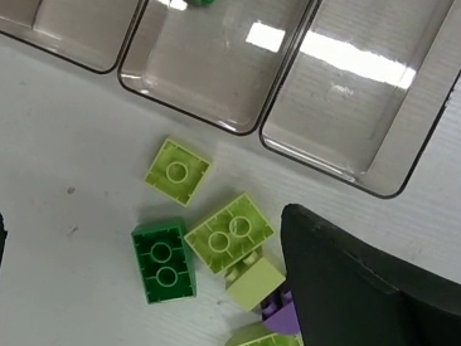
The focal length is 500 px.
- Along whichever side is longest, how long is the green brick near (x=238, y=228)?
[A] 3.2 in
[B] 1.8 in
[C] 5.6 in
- [B] 1.8 in
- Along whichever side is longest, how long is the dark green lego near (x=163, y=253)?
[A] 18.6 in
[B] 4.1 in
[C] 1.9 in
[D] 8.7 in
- [C] 1.9 in
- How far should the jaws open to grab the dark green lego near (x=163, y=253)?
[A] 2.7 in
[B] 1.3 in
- [B] 1.3 in
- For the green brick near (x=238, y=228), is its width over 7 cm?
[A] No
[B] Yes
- [A] No
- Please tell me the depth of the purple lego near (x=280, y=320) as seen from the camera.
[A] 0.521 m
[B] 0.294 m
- [B] 0.294 m
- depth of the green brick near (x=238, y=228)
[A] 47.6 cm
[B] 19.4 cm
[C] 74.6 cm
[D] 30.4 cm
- [D] 30.4 cm
